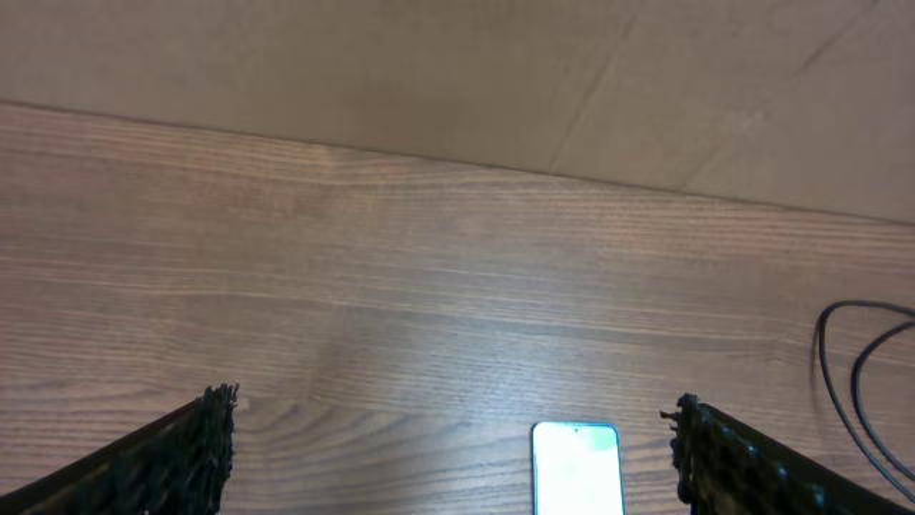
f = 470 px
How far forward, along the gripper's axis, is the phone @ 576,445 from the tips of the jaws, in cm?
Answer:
21.5 cm
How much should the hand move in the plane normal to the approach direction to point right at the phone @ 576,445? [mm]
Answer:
101 mm to the right; 246 mm down
